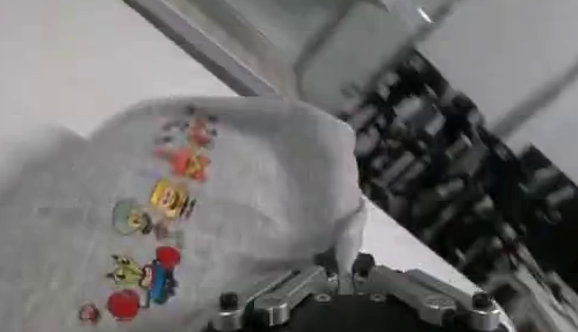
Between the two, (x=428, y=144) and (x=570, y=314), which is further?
(x=570, y=314)

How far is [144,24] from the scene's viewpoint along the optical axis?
51.1cm

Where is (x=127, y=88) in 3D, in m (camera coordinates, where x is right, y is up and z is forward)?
(-0.154, 0.074, 0.379)

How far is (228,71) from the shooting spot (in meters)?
0.911

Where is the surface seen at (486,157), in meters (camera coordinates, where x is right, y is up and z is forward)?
(0.757, 0.033, 1.405)

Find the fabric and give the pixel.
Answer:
(180, 215)

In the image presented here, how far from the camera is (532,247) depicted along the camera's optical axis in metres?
1.664

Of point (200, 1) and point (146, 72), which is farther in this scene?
point (200, 1)

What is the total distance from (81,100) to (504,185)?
1.472 metres

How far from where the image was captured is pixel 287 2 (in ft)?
3.956

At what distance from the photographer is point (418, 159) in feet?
4.264

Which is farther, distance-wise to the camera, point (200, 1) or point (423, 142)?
point (423, 142)

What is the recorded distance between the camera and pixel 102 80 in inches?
14.17

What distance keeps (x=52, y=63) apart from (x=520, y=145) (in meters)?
2.132

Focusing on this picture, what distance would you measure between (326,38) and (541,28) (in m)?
1.067

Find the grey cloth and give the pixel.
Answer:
(342,267)

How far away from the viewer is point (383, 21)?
3.444 ft

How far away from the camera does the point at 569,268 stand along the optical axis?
5.585ft

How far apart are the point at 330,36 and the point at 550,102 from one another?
1.302m
